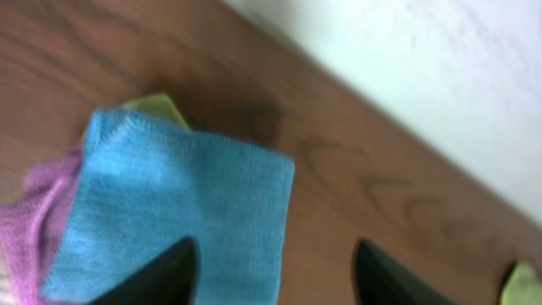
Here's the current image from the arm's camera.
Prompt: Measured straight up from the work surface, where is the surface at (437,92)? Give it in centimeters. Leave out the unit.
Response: 7.1

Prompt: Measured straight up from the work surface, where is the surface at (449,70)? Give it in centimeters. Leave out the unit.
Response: 10.1

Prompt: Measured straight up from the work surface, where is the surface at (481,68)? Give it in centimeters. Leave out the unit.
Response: 12.5

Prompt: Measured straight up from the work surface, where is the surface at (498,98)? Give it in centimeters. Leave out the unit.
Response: 11.7

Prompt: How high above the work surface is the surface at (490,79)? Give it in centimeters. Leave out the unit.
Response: 12.5

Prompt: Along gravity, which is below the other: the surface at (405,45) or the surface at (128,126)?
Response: surface at (405,45)

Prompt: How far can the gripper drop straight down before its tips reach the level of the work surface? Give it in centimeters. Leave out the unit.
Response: 20.1

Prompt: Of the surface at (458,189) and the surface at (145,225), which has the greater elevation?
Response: surface at (145,225)

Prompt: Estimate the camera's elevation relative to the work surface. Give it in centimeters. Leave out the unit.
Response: 28.8

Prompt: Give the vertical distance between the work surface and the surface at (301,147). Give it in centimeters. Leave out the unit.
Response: 0.0

